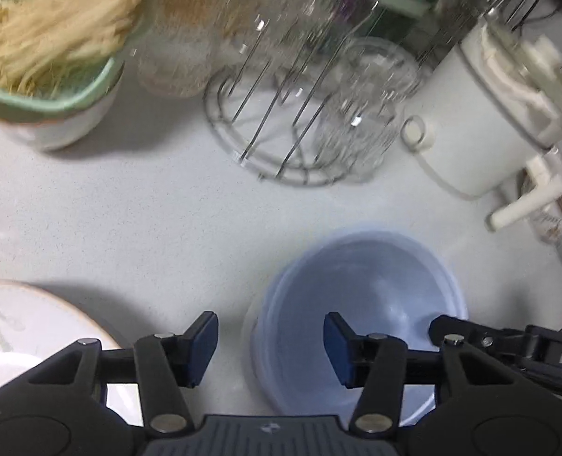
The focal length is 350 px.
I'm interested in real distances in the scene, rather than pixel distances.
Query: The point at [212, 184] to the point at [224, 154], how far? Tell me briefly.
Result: ~34 mm
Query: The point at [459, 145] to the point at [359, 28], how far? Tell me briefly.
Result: ~189 mm
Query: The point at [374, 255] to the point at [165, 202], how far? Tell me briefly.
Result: ~157 mm
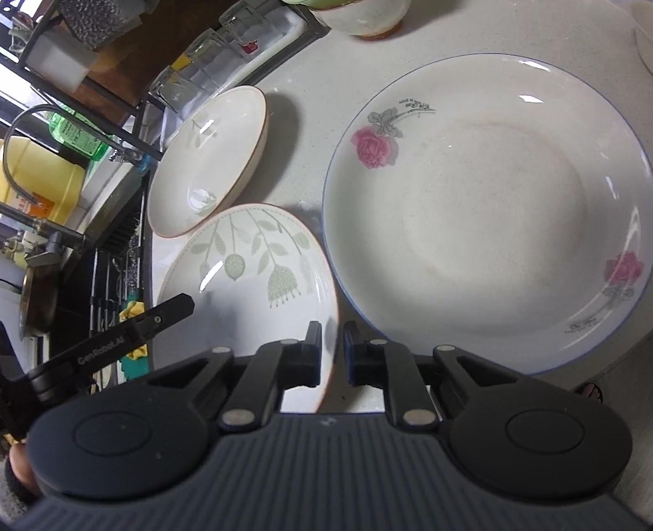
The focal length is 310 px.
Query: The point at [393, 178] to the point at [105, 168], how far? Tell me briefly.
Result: ~646 mm
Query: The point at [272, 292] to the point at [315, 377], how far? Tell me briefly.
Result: ~117 mm
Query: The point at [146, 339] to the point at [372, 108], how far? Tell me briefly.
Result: ~218 mm
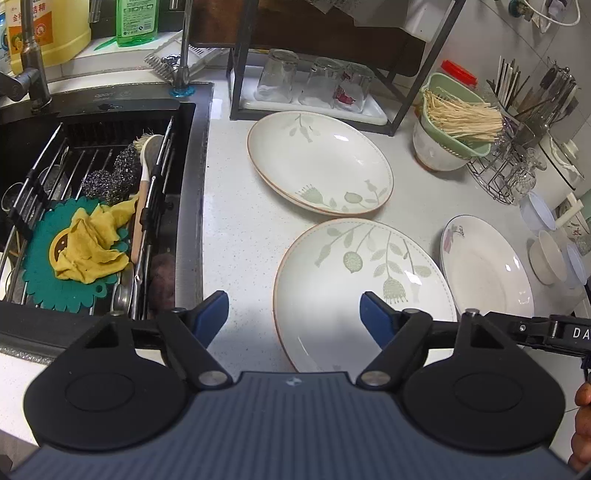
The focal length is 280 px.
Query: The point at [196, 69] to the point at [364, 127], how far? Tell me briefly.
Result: ~309 mm
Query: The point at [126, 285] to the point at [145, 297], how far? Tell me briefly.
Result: ~59 mm
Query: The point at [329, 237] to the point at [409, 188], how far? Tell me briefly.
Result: ~195 mm
